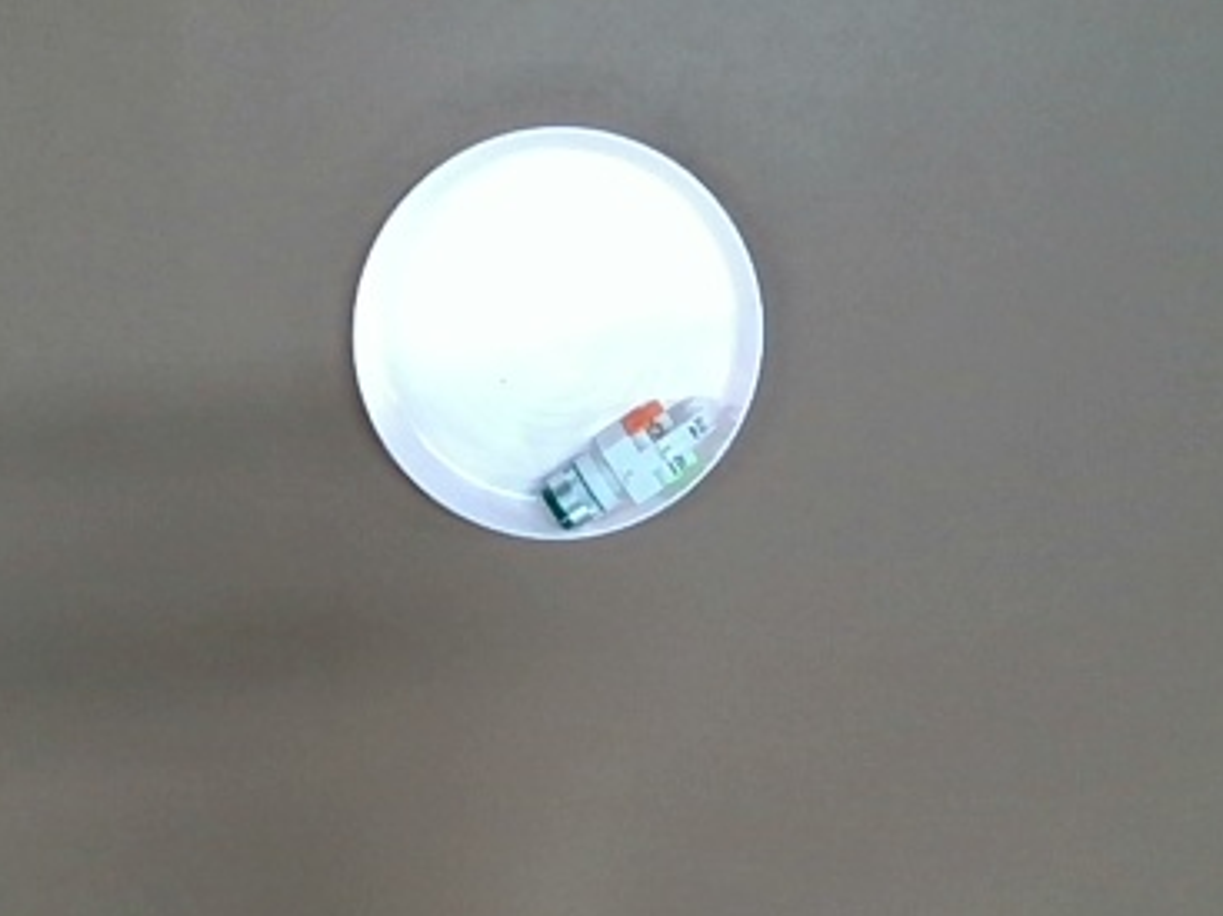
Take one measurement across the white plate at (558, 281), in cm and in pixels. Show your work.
Physical span: about 18.4 cm
Edge pixels: (558, 128), (558, 537)
Span in pixels = 537 - 128 = 409 px
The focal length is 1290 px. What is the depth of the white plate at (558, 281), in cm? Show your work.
Depth = focal length * physical span / span in pixels = 1290 * 18.4 / 409 = 58.0 cm
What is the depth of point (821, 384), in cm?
60.7
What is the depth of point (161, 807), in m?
0.651
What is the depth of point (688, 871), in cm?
66.9
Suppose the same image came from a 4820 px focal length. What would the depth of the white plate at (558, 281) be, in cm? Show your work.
Depth = focal length * physical span / span in pixels = 4820 * 18.4 / 409 = 216.8 cm
